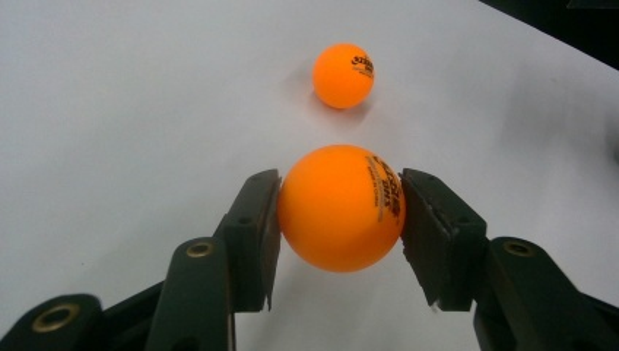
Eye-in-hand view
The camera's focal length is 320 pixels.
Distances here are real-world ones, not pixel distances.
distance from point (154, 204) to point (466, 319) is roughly 16.5 cm
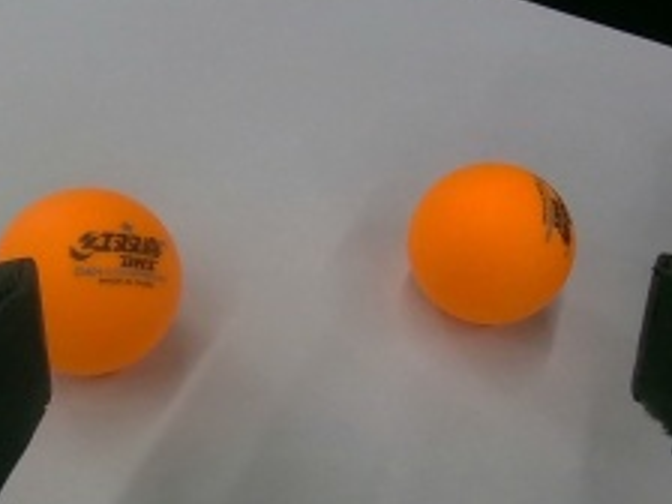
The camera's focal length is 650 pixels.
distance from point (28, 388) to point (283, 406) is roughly 7.7 cm
